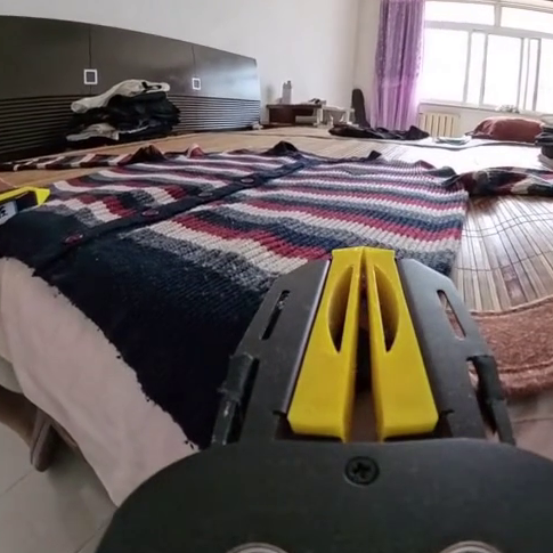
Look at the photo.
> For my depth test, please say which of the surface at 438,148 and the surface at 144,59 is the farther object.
the surface at 144,59
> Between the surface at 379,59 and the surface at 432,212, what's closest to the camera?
the surface at 432,212
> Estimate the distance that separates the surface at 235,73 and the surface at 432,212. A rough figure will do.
232 cm
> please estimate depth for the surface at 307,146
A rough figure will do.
93 cm
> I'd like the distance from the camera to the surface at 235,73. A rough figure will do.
209 cm
